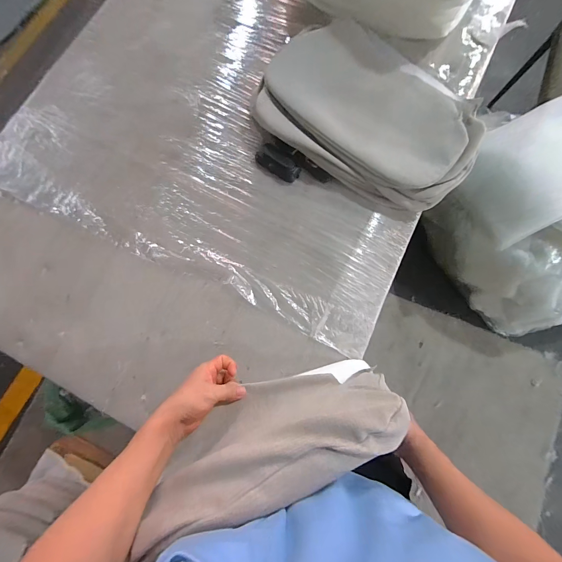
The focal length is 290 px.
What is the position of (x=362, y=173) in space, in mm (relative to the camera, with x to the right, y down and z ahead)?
(175, -233, 621)

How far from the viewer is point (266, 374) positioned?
57.5cm

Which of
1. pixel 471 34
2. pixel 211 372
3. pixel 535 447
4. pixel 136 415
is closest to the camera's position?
pixel 211 372

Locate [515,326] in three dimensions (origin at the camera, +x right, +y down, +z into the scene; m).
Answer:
(0.964, 0.186, 1.183)

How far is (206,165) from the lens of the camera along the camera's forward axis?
0.669 m

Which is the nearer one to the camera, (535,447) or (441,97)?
(441,97)

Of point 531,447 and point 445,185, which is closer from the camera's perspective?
point 445,185

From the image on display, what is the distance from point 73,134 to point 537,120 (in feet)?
4.781

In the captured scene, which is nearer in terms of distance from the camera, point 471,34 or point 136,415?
point 136,415

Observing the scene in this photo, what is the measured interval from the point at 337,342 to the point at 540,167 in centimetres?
104.1

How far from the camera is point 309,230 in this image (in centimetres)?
62.5

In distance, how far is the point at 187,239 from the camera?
635mm

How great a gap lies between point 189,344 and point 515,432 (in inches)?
56.26

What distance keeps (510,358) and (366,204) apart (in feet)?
3.810

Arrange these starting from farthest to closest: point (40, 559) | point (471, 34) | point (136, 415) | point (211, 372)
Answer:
point (471, 34)
point (136, 415)
point (211, 372)
point (40, 559)

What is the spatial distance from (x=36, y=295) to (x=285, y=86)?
70.5 centimetres

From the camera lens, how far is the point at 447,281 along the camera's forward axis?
132.5 centimetres

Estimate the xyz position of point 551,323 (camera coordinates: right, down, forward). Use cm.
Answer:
(103.3, 16.2, 109.7)

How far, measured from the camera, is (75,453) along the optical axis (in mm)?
1168

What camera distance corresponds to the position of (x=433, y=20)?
0.645 metres

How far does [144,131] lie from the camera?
0.676 m

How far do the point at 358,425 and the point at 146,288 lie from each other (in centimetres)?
48.9

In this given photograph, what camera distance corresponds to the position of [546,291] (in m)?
1.012
